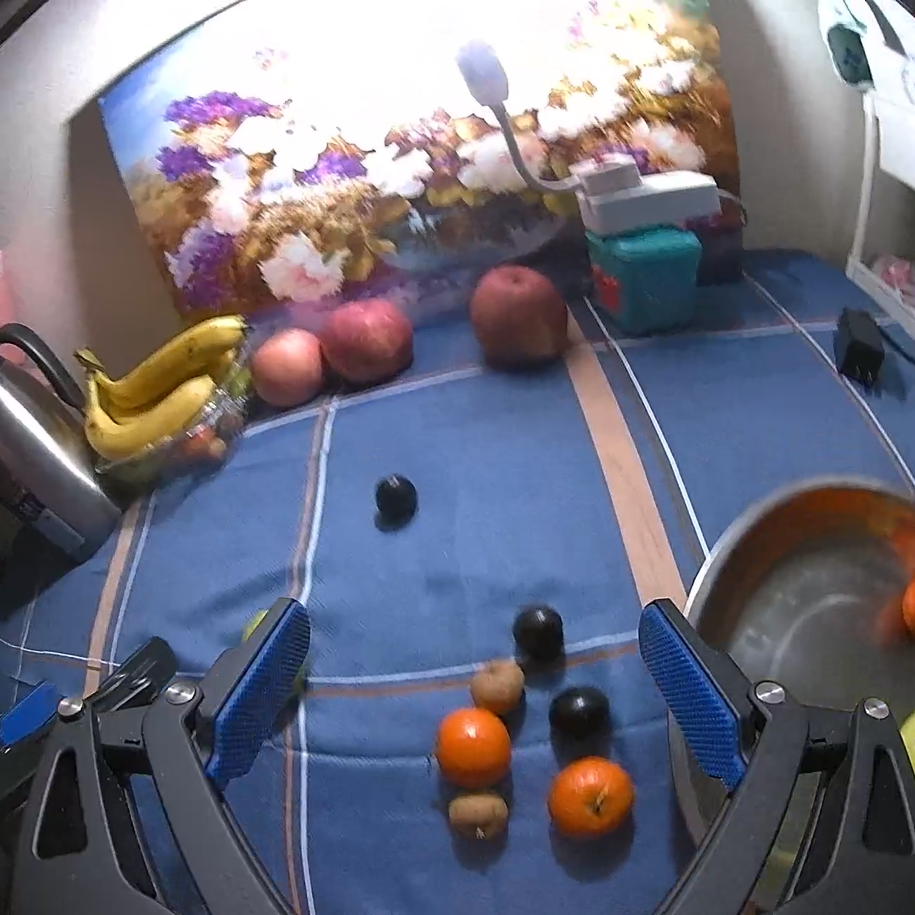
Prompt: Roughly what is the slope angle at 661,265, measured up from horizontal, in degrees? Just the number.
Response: 89

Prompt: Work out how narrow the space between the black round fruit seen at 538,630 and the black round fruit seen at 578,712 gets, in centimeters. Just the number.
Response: 2

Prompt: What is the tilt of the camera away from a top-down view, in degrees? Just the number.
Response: 42

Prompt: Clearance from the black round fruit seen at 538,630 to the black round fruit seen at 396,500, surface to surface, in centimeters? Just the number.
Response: 10

